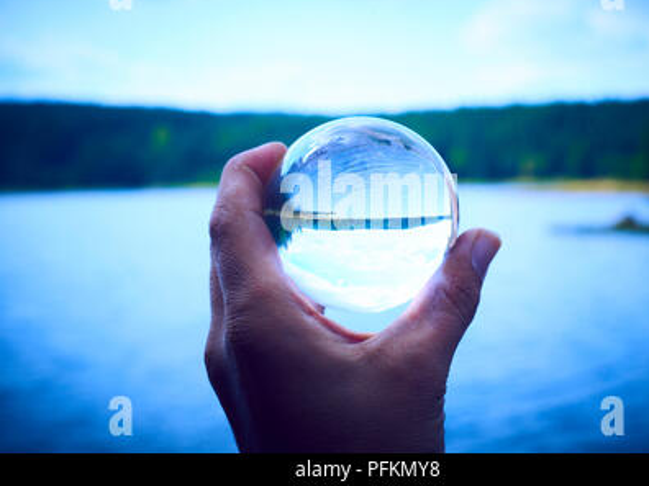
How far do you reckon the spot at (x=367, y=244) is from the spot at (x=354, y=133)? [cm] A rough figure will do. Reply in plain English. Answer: I'd say 5 centimeters.
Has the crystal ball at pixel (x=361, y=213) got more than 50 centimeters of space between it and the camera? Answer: nope
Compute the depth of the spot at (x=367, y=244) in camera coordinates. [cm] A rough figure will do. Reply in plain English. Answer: Estimated at 29 centimeters.
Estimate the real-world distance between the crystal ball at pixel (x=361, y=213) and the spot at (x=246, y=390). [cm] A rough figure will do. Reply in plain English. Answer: Around 8 centimeters, point to point.
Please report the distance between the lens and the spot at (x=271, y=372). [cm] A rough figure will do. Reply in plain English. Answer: Its depth is about 27 centimeters.
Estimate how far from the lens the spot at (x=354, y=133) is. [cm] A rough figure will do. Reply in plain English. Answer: Close to 30 centimeters.
